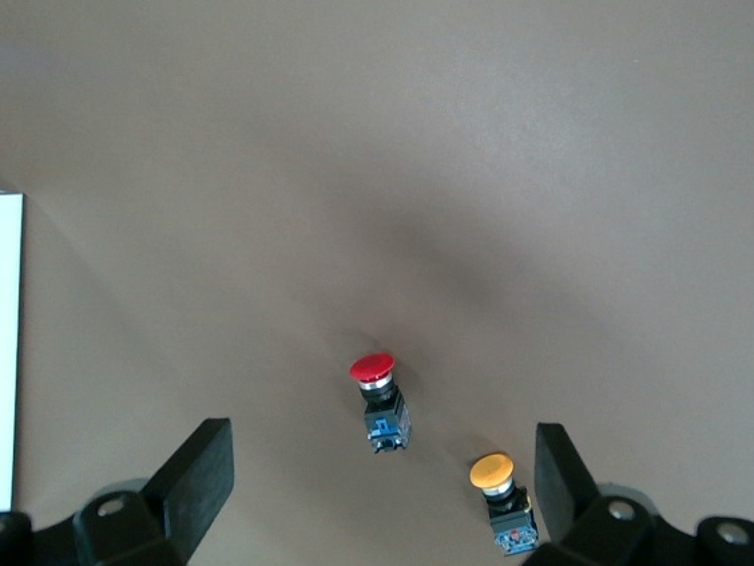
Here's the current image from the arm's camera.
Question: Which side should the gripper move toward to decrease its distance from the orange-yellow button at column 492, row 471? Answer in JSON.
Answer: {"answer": "right"}

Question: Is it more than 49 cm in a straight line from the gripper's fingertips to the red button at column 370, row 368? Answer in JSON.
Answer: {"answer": false}

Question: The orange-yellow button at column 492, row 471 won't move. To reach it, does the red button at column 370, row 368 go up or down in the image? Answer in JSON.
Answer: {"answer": "down"}

